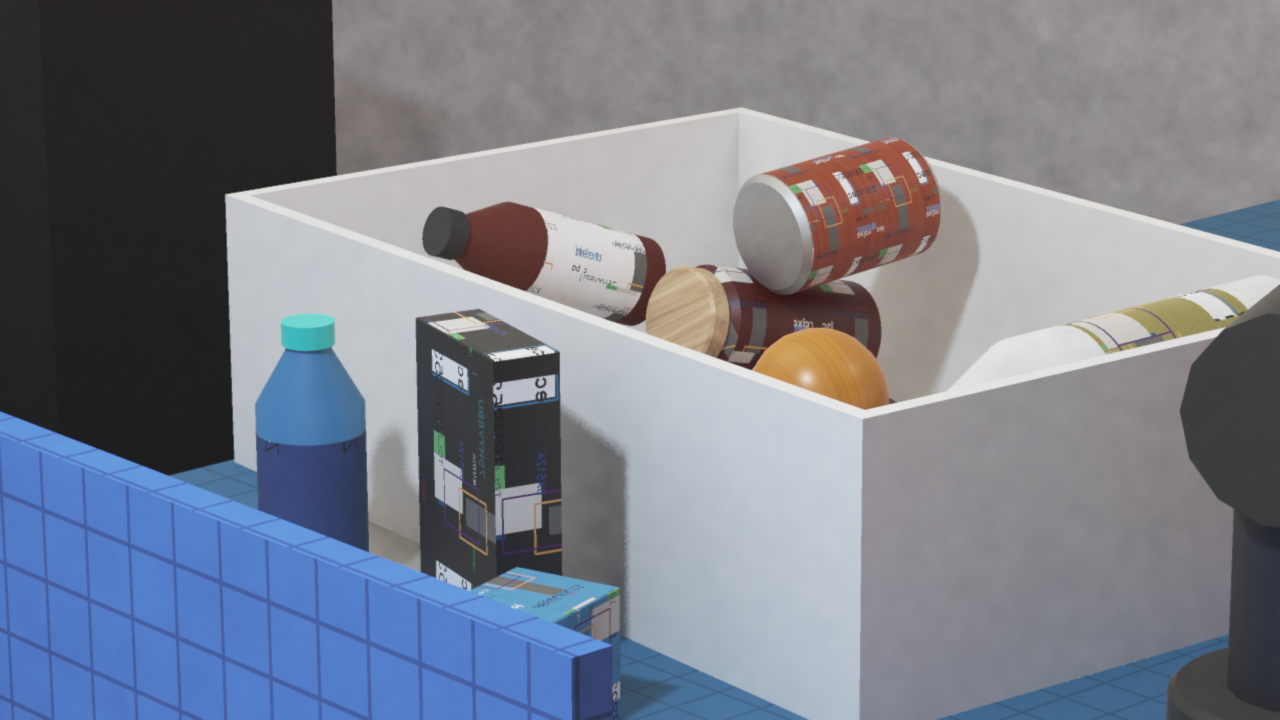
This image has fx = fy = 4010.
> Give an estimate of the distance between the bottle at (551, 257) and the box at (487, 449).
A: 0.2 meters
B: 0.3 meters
B
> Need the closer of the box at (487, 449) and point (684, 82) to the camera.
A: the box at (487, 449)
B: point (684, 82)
A
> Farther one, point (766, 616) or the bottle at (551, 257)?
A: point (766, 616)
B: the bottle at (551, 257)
B
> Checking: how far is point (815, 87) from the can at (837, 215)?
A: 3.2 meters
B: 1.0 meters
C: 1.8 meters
A
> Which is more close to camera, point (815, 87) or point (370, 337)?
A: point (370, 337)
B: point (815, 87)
A
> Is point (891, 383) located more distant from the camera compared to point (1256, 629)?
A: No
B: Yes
B
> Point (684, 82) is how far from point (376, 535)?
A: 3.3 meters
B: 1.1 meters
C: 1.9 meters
A
